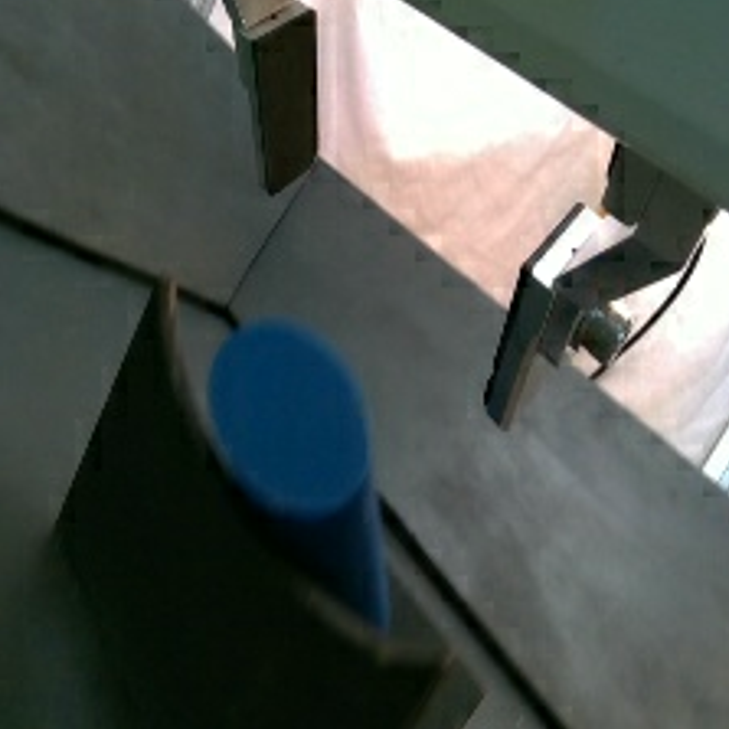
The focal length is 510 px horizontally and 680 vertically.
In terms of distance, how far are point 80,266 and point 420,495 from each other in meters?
0.261

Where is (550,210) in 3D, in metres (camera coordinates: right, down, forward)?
(0.200, -0.124, 0.553)

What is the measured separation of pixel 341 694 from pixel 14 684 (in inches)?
3.37

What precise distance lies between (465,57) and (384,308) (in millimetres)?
304

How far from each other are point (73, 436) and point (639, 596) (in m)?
0.333

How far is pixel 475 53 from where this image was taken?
0.614 meters

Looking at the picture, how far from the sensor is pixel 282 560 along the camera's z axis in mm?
124

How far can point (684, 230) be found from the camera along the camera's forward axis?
0.088 meters

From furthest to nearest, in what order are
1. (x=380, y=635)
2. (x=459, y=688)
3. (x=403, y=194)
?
(x=403, y=194), (x=459, y=688), (x=380, y=635)

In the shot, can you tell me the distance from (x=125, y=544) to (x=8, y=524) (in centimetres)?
4.2

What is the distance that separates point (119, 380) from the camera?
0.162 metres

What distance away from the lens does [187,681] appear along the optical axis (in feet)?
0.430

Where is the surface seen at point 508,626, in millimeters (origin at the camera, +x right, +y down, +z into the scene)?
(88, 121, 315)

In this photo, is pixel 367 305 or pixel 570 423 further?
pixel 367 305

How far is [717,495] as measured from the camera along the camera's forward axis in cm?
37.5

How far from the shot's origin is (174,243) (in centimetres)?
41.5

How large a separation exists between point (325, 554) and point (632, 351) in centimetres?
47.5

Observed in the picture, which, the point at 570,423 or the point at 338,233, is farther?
the point at 338,233

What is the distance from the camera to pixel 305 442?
128mm

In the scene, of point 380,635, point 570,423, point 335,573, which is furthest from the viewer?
point 570,423

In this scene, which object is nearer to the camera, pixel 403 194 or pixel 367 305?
pixel 367 305

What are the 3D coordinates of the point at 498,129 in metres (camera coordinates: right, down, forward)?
(0.153, -0.202, 0.588)

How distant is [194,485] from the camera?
0.139 meters
